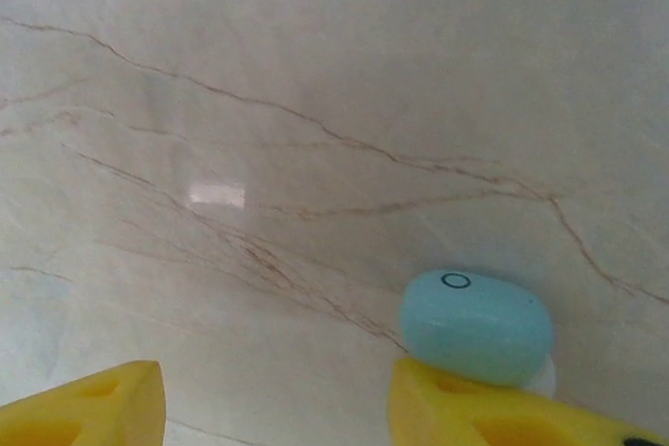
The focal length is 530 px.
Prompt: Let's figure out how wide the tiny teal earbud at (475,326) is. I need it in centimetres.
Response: About 1.5 cm.

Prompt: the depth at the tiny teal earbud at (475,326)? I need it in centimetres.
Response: About 7.8 cm.

